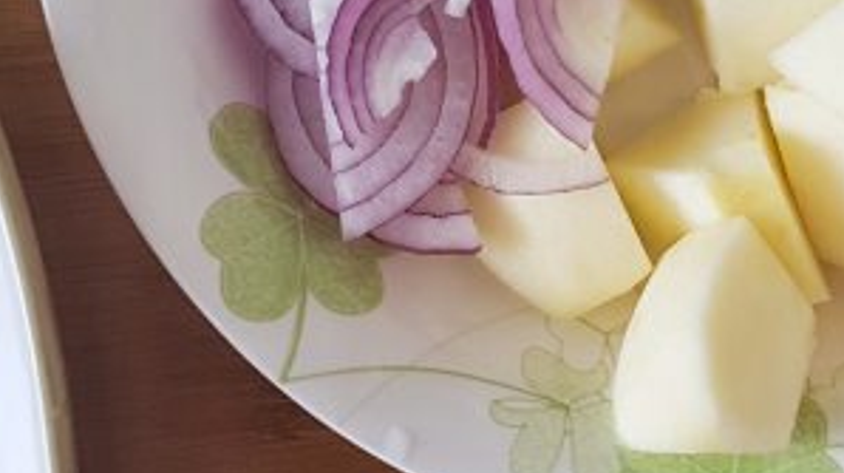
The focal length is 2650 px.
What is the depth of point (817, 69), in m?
0.423
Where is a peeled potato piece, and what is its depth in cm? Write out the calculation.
Position in the image: (715, 349)
Edge pixels: (678, 451), (754, 228)
Size in pixels = √((754 − 678)² + (451 − 228)²) = 236 px
Physical size ≈ 3.7 cm
Depth = focal length × physical size ÷ size in pixels = 2650 × 3.7 ÷ 236 = 41.5 cm
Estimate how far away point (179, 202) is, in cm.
41.9
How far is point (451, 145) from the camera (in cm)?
42.9
